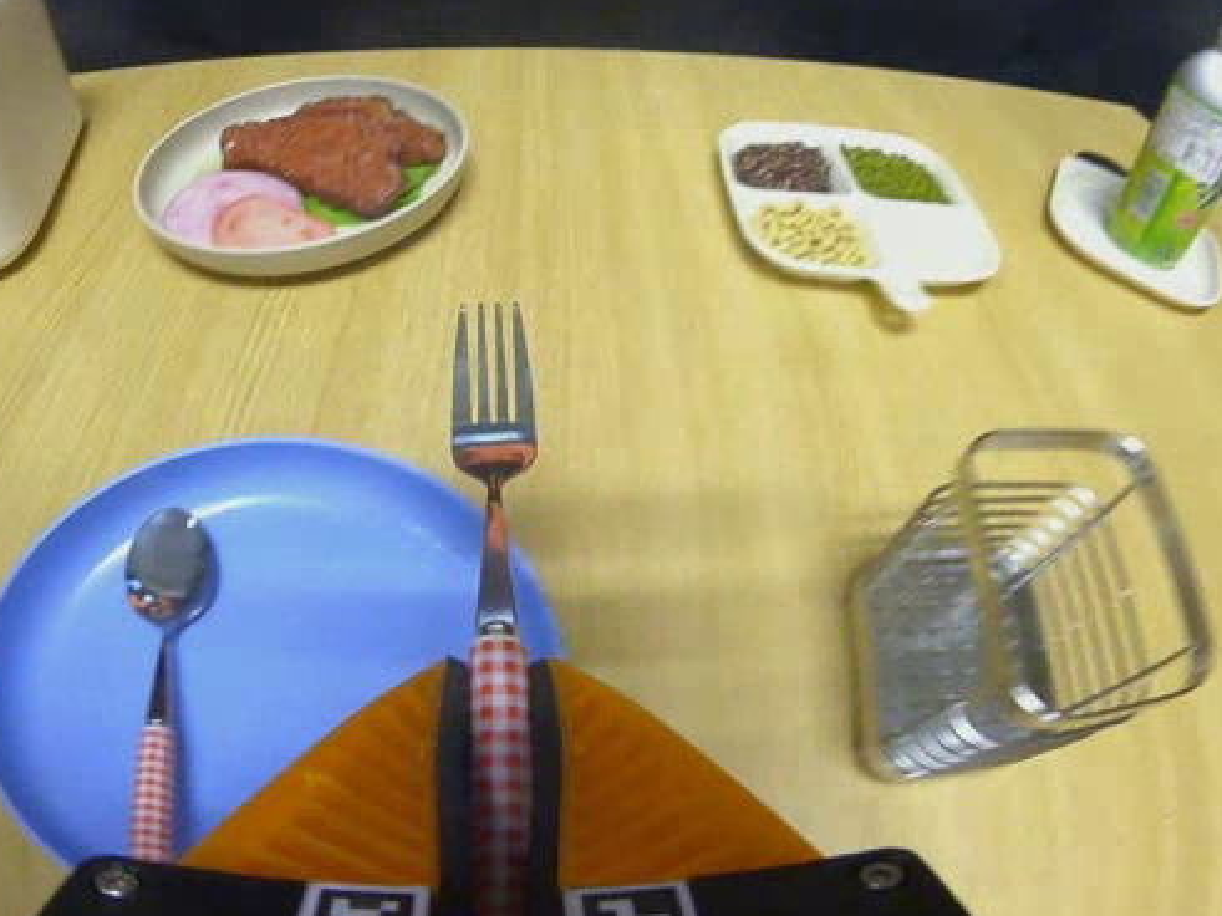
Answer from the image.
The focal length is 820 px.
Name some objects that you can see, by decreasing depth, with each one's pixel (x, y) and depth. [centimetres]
1. round white plate: [187, 150], 50.6 cm
2. cooked meat: [352, 163], 46.6 cm
3. white divided tray: [914, 247], 40.3 cm
4. spoon with checkered handle: [170, 556], 27.7 cm
5. metal wire basket: [1044, 596], 25.5 cm

